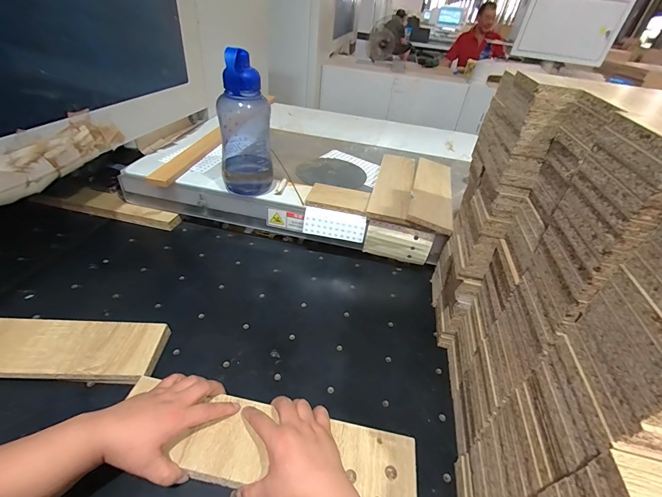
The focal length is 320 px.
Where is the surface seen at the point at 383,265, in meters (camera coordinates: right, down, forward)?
(0.119, 0.038, 0.725)

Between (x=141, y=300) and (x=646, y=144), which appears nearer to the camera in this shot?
(x=646, y=144)

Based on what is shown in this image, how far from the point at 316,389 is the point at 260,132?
529mm

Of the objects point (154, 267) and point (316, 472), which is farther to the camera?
point (154, 267)

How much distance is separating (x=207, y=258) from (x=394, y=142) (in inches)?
27.58

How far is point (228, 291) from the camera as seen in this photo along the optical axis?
2.069 feet

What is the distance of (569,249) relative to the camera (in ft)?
0.919

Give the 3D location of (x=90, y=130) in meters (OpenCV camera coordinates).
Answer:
(-0.504, -0.247, 0.673)

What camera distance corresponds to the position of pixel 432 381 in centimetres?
51.1

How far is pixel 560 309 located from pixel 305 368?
359 mm

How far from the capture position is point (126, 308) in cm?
56.5

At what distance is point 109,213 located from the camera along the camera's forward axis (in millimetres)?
770

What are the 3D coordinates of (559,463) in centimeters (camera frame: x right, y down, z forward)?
(17.4, 16.4, 24.4)

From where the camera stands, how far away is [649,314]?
0.202 metres

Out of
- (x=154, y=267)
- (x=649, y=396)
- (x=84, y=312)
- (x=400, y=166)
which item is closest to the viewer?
(x=649, y=396)

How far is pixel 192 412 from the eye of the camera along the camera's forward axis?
383 millimetres

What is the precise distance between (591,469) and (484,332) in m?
0.222

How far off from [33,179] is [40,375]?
34.0 cm

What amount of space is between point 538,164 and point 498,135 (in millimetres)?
80

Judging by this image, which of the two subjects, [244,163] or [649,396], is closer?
[649,396]

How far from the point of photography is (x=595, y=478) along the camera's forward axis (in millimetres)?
207

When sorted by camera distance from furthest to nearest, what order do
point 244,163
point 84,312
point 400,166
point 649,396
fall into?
1. point 400,166
2. point 244,163
3. point 84,312
4. point 649,396

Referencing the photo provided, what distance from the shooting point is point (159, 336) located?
507 mm
